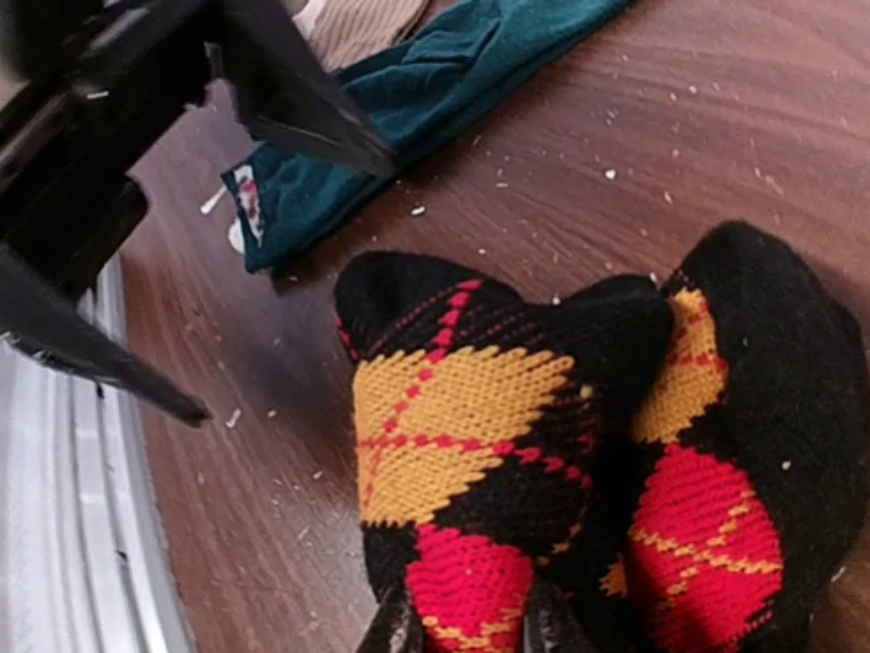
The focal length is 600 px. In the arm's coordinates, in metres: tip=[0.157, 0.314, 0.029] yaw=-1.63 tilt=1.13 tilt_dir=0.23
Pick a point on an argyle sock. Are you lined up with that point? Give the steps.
Argyle sock: pixel (750, 430)
Going straight down, the gripper lands at: (551, 619)
Gap right in the picture: about 0.050 m
Gap up in the picture: about 0.022 m
Picture right, in the arm's axes = (cos(yaw), sin(yaw)) = (cos(-1.63), sin(-1.63)) = (-0.059, -0.998)
Picture up, in the arm's axes = (-sin(yaw), cos(yaw)) = (0.998, -0.059)
Move = gap right * picture right + gap up * picture up = 0.050 * (-0.059, -0.998) + 0.022 * (0.998, -0.059) = (0.019, -0.051) m
Target = tip + move = (0.157, 0.314) + (0.019, -0.051) = (0.176, 0.263) m
Length of the move = sqrt(0.019^2 + (-0.051)^2) = 0.054 m
Lined up (within 0.02 m)? 0.054 >= 0.02, so no
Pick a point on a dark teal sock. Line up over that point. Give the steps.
Dark teal sock: pixel (425, 91)
Going straight down, the gripper lands at: (551, 619)
Gap right in the picture: about -0.030 m
Gap up in the picture: about 0.190 m
Picture right, in the arm's axes = (cos(yaw), sin(yaw)) = (cos(-1.63), sin(-1.63)) = (-0.059, -0.998)
Picture up, in the arm's axes = (-sin(yaw), cos(yaw)) = (0.998, -0.059)
Move = gap right * picture right + gap up * picture up = -0.030 * (-0.059, -0.998) + 0.190 * (0.998, -0.059) = (0.191, 0.019) m
Target = tip + move = (0.157, 0.314) + (0.191, 0.019) = (0.348, 0.333) m
Length of the move = sqrt(0.191^2 + 0.019^2) = 0.192 m
Already lined up (within 0.02 m)? 0.192 >= 0.02, so no
